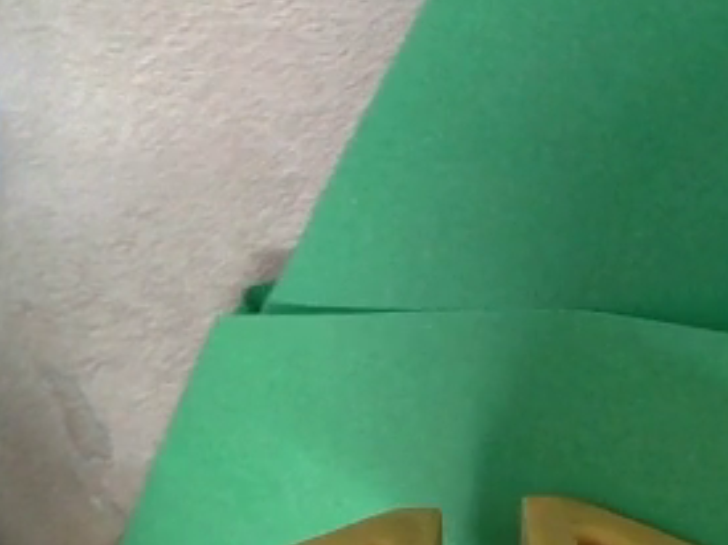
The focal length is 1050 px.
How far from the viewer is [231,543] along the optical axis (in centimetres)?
12.4

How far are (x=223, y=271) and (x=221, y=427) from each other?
0.017 metres

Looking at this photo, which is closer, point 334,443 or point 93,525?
point 334,443

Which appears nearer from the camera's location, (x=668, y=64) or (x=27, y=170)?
(x=668, y=64)

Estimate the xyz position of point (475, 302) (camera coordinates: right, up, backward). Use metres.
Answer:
(0.009, -0.002, -0.085)

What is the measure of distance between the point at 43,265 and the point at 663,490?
0.087m

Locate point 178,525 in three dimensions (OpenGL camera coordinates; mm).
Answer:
(-22, -30, -131)

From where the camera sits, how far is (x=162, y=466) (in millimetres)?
129

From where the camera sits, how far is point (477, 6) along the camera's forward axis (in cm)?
7.5

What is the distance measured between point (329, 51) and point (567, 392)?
0.037 metres

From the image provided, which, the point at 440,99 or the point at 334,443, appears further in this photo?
the point at 334,443

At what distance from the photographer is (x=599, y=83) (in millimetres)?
70

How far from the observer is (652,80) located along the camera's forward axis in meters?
0.067

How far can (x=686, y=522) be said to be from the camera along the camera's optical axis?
0.076m

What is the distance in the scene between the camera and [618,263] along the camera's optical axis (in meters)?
0.074

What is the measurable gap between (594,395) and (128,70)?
0.203 ft

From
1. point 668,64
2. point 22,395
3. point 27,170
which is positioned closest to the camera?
point 668,64

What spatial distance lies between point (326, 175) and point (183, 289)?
28 millimetres

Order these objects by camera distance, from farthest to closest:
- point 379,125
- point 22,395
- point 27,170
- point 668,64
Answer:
1. point 22,395
2. point 27,170
3. point 379,125
4. point 668,64

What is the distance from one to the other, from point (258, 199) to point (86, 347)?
4.2 cm

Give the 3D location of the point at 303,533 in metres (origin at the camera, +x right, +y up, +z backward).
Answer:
(-0.006, -0.027, -0.113)

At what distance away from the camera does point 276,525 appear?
0.380ft

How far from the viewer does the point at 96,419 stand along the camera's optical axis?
142 millimetres
